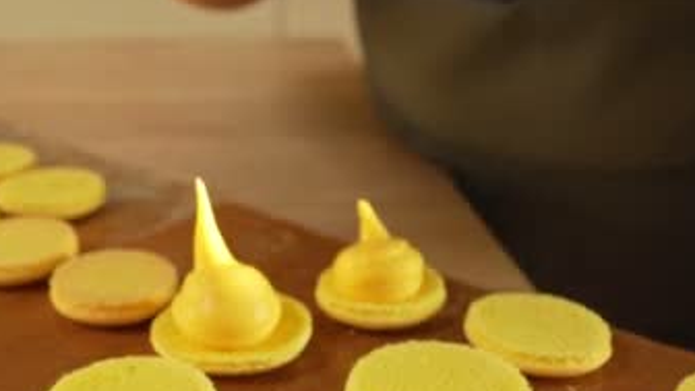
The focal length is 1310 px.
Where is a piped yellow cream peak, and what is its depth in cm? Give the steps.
Location: (222, 290)
Edges: (195, 183), (240, 348)
Size in the image = sqrt((240 - 195)^2 + (348 - 183)^2) = 171 px
Real size ≈ 4.3 cm
Depth = focal length * real size / size in the image = 1310 * 4.3 / 171 = 32.9 cm
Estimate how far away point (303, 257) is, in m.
0.379
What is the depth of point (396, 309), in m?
0.339
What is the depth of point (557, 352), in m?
0.319
